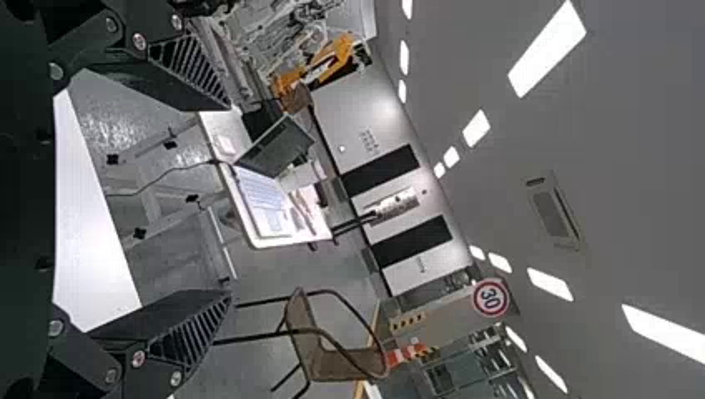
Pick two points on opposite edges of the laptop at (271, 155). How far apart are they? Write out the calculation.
True size ≈ 21.5 cm
Edge pixels: (256, 171), (300, 127)
Size in the image = √((300 - 256)² + (171 - 127)²) = 62 px
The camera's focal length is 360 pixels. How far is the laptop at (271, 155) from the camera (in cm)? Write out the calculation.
Distance = focal length · true size / size in the image = 360 · 21.5 / 62 = 124.8 cm
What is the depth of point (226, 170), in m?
1.054
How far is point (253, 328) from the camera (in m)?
2.268
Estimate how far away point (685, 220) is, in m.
2.231
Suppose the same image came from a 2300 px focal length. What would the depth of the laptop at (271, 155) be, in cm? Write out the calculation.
Distance = focal length · true size / size in the image = 2300 · 21.5 / 62 = 797.6 cm
